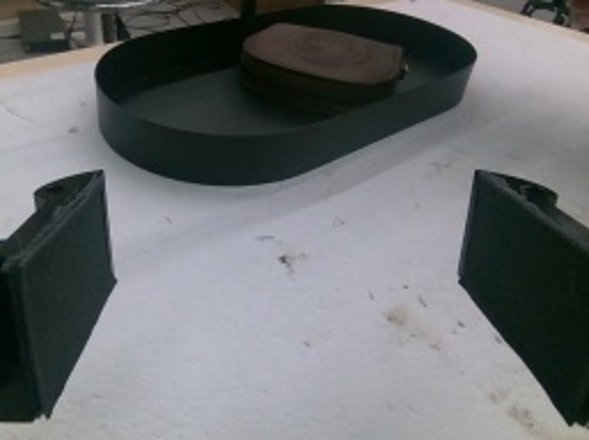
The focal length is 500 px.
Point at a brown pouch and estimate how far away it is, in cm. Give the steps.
Location: (322, 69)
Edge pixels: (244, 50), (393, 88)
Apparent size = √((393 − 244)² + (88 − 50)²) = 154 px
Real size ≈ 10.2 cm
Distance from the camera = focal length × real size ÷ apparent size = 500 × 10.2 ÷ 154 = 33.1 cm
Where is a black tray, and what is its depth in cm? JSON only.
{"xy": [216, 118], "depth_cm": 31.8}
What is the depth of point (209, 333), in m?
0.183
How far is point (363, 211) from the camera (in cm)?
24.9
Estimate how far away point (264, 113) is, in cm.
32.9
